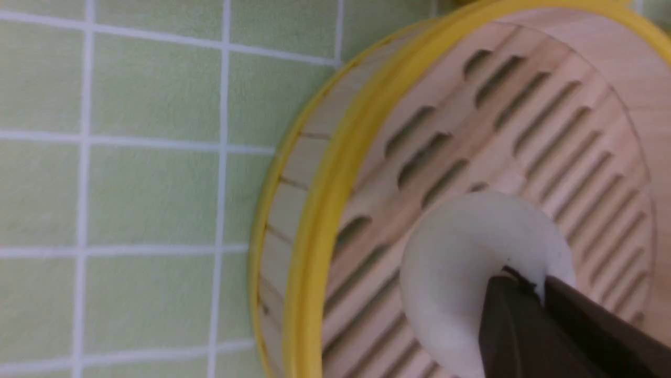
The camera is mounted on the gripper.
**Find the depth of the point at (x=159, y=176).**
It's roughly 18.7 cm from the lens.

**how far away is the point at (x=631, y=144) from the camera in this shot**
Approximately 25.4 cm.

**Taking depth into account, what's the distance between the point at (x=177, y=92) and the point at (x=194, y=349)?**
Estimated: 10.4 cm.

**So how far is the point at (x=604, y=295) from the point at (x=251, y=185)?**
About 19.6 cm apart.

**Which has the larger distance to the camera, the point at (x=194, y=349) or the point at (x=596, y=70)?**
the point at (x=596, y=70)

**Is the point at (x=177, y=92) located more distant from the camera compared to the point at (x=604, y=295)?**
no

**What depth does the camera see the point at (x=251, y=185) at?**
The depth is 20.2 cm.

